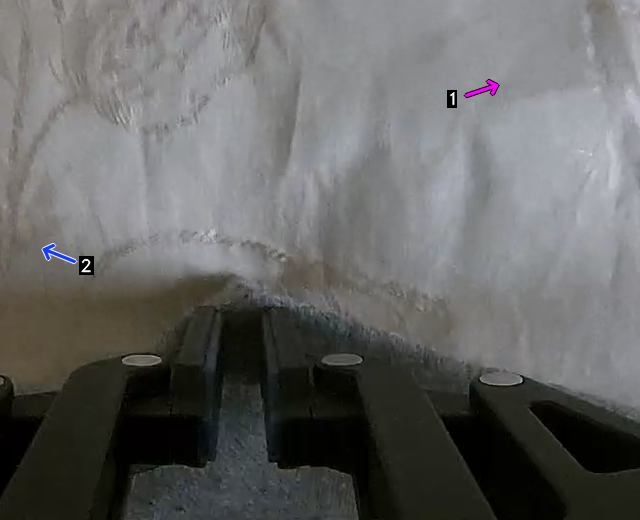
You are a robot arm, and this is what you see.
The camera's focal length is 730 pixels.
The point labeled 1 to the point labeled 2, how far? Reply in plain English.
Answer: roughly 113 millimetres
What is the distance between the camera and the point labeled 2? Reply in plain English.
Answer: I'd say 151 millimetres.
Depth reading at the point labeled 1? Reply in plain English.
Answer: 173 millimetres or so.
